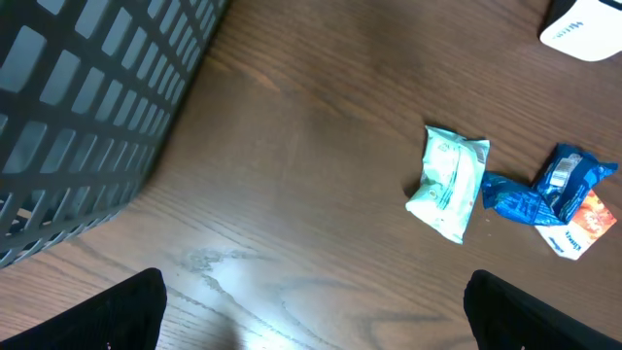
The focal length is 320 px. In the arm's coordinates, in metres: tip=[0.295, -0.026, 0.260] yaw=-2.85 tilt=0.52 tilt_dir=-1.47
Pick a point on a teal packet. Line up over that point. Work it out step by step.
Teal packet: pixel (447, 182)
Going straight down, the gripper lands at: (286, 216)
Error right in the picture ≈ 0.175 m
Error up in the picture ≈ 0.041 m
Picture right, in the arm's axes = (cos(yaw), sin(yaw)) = (cos(-2.85), sin(-2.85)) = (-0.958, -0.287)
Picture up, in the arm's axes = (-sin(yaw), cos(yaw)) = (0.287, -0.958)
Move = error right × picture right + error up × picture up = 0.175 × (-0.958, -0.287) + 0.041 × (0.287, -0.958) = (-0.156, -0.090) m
New position = tip + move = (0.295, -0.026) + (-0.156, -0.090) = (0.139, -0.116) m
Length of the move = √((-0.156)² + (-0.090)²) = 0.180 m
Lined up to begin with (within 0.02 m)? 0.180 ≥ 0.02, so no
